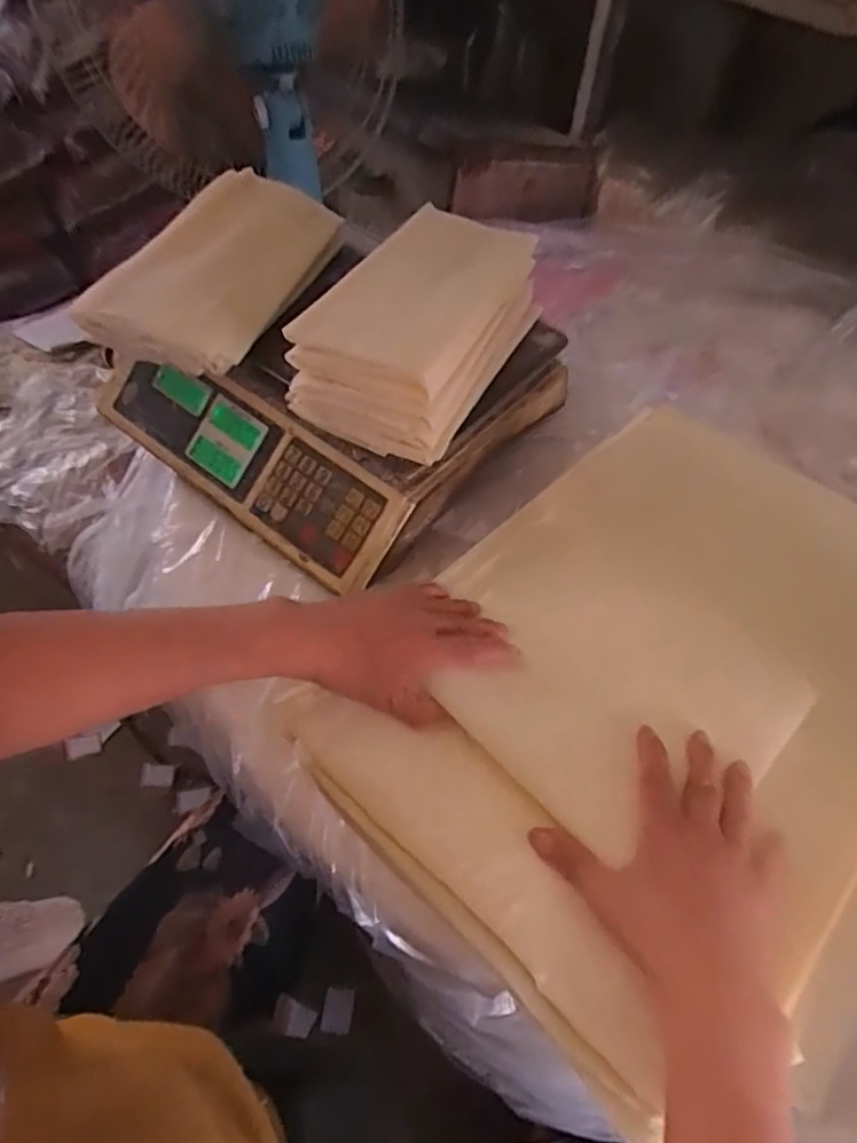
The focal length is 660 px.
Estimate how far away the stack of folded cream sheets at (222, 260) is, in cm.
58.7
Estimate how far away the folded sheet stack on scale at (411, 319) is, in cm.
54.5
